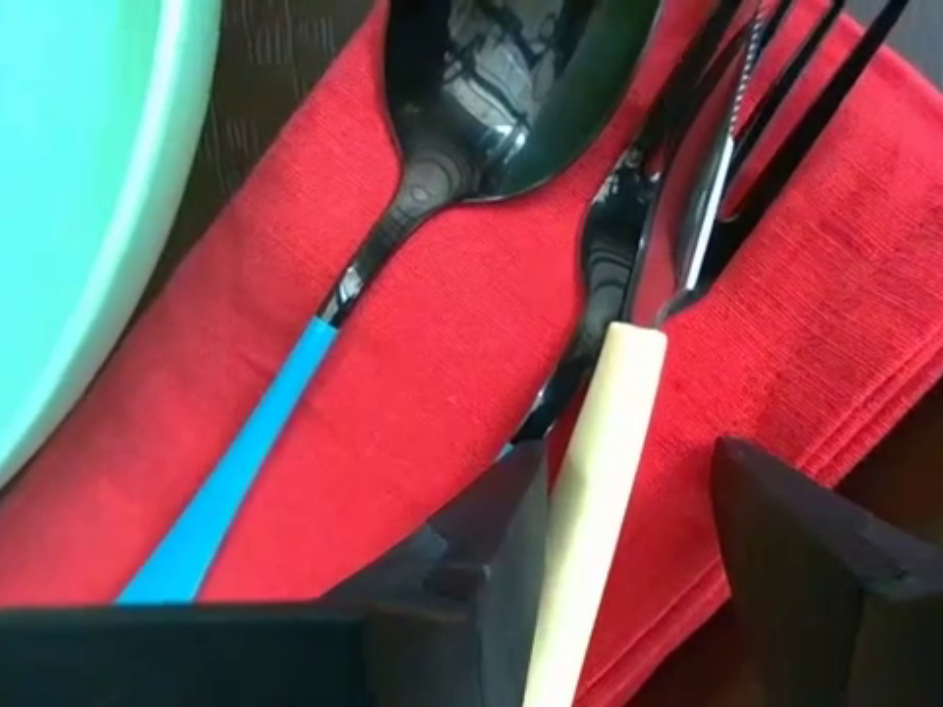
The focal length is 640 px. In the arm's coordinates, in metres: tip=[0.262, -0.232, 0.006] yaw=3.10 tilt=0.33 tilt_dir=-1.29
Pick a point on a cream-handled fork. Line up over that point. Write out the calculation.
Cream-handled fork: pixel (586, 472)
Spot straight below the gripper: (629, 465)
Error right in the image ≈ -0.007 m
Error up in the image ≈ 0.002 m
Image right, in the arm's axes = (cos(yaw), sin(yaw)) = (cos(3.10), sin(3.10)) = (-0.999, 0.042)
Image up, in the arm's axes = (-sin(yaw), cos(yaw)) = (-0.042, -0.999)
Move = error right * image right + error up * image up = -0.007 * (-0.999, 0.042) + 0.002 * (-0.042, -0.999) = (0.007, -0.002) m
New position = tip + move = (0.262, -0.232) + (0.007, -0.002) = (0.269, -0.234) m
Distance to move = sqrt(0.007^2 + (-0.002)^2) = 0.007 m
Already lined up (within 0.02 m)? 0.007 < 0.02, so yes
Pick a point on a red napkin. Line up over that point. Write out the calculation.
Red napkin: pixel (419, 336)
Spot straight below the gripper: (629, 465)
Error right in the image ≈ -0.038 m
Error up in the image ≈ 0.022 m
Image right, in the arm's axes = (cos(yaw), sin(yaw)) = (cos(3.10), sin(3.10)) = (-0.999, 0.042)
Image up, in the arm's axes = (-sin(yaw), cos(yaw)) = (-0.042, -0.999)
Move = error right * image right + error up * image up = -0.038 * (-0.999, 0.042) + 0.022 * (-0.042, -0.999) = (0.037, -0.024) m
New position = tip + move = (0.262, -0.232) + (0.037, -0.024) = (0.299, -0.256) m
Distance to move = sqrt(0.037^2 + (-0.024)^2) = 0.044 m
Already lined up (within 0.02 m)? 0.044 >= 0.02, so no
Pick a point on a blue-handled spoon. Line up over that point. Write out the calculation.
Blue-handled spoon: pixel (242, 472)
Spot straight below the gripper: (629, 465)
Error right in the image ≈ -0.071 m
Error up in the image ≈ -0.003 m
Image right, in the arm's axes = (cos(yaw), sin(yaw)) = (cos(3.10), sin(3.10)) = (-0.999, 0.042)
Image up, in the arm's axes = (-sin(yaw), cos(yaw)) = (-0.042, -0.999)
Move = error right * image right + error up * image up = -0.071 * (-0.999, 0.042) + (-0.003) * (-0.042, -0.999) = (0.071, 0.000) m
New position = tip + move = (0.262, -0.232) + (0.071, 0.000) = (0.333, -0.232) m
Distance to move = sqrt(0.071^2 + 0.000^2) = 0.071 m
Already lined up (within 0.02 m)? 0.071 >= 0.02, so no
